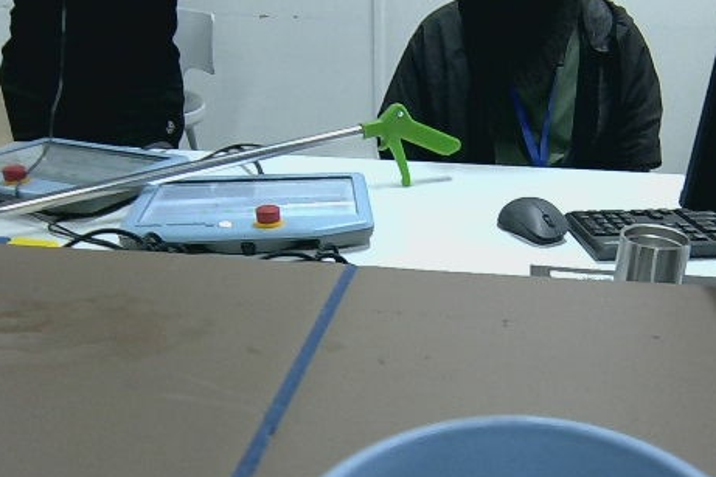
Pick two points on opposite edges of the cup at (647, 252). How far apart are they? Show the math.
Physical span ~ 5.6 cm
Opposite edges: (617, 251), (688, 255)
Span in the image = sqrt((688 - 617)**2 + (255 - 251)**2) = 71 px
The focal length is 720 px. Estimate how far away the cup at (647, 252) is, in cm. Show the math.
Distance from the camera = focal length * physical span / span in the image = 720 * 5.6 / 71 = 56.8 cm
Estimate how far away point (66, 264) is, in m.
0.560
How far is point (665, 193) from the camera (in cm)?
110.4
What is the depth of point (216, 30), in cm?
235.1
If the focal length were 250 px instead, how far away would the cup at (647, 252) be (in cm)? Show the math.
Distance from the camera = focal length * physical span / span in the image = 250 * 5.6 / 71 = 19.7 cm
